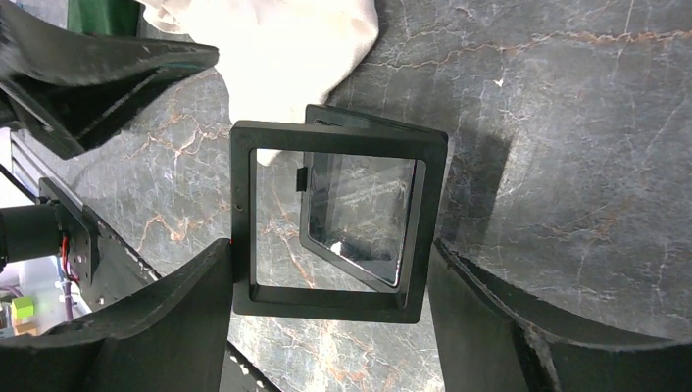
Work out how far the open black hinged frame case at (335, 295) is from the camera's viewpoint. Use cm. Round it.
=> 15 centimeters.
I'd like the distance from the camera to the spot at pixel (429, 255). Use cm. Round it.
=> 14 centimeters.
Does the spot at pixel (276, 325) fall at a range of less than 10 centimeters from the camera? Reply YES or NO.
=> NO.
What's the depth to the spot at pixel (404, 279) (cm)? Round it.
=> 15 centimeters.
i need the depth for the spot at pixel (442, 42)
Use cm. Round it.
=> 16 centimeters.
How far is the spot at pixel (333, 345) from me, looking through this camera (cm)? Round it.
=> 22 centimeters.
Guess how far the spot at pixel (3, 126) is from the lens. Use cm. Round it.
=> 18 centimeters.
